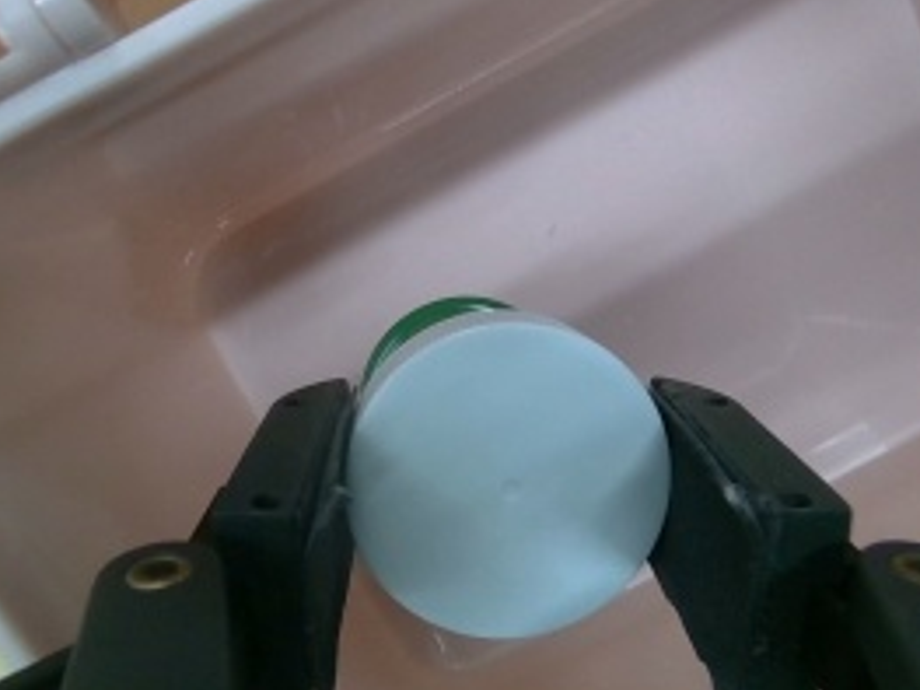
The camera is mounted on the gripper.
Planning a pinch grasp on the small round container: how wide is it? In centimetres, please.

~3.9 cm.

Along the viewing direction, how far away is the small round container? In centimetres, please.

~9.2 cm.

